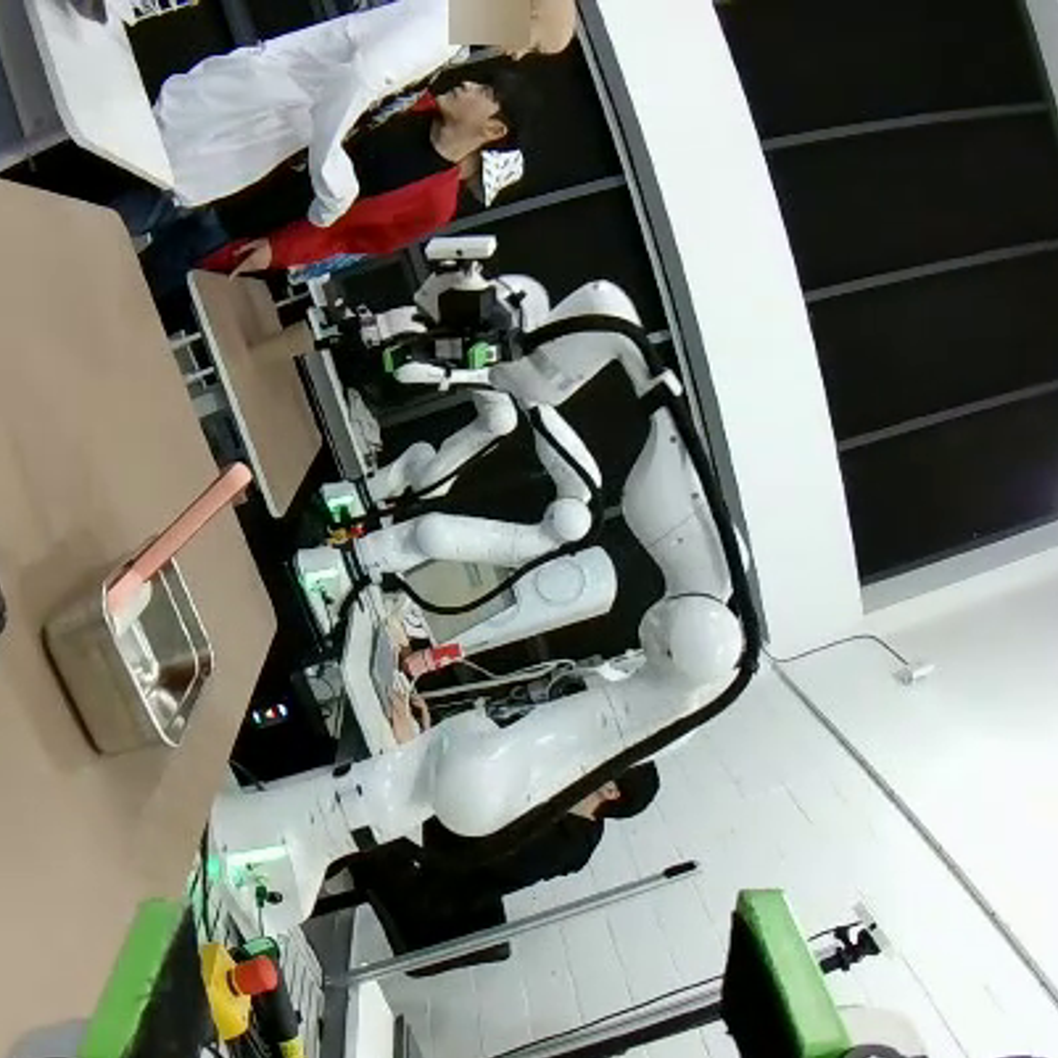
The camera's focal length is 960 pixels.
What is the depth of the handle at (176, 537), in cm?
65.9
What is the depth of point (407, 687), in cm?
299.5
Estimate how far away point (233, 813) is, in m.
1.188
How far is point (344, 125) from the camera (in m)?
1.586
